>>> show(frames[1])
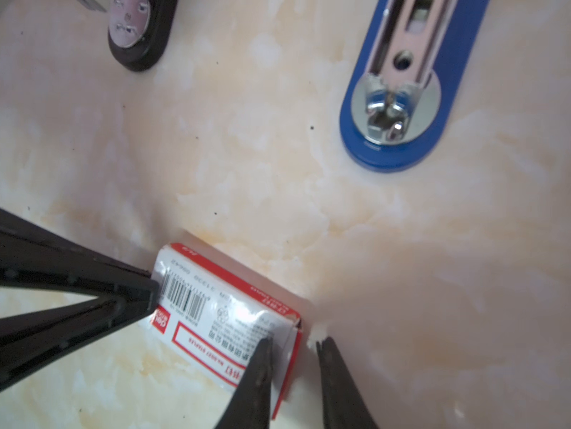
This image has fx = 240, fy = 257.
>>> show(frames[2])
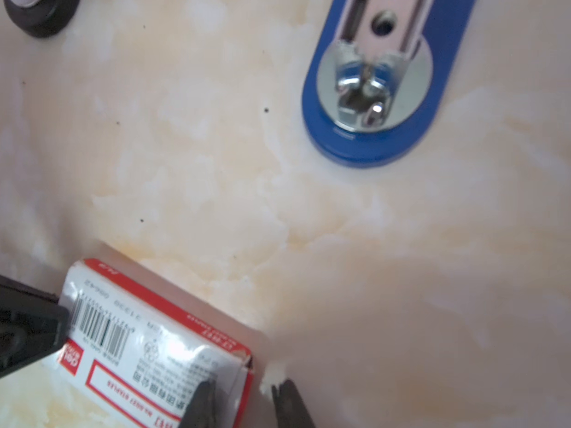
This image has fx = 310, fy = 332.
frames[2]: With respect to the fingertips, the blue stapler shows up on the right side of the frame.
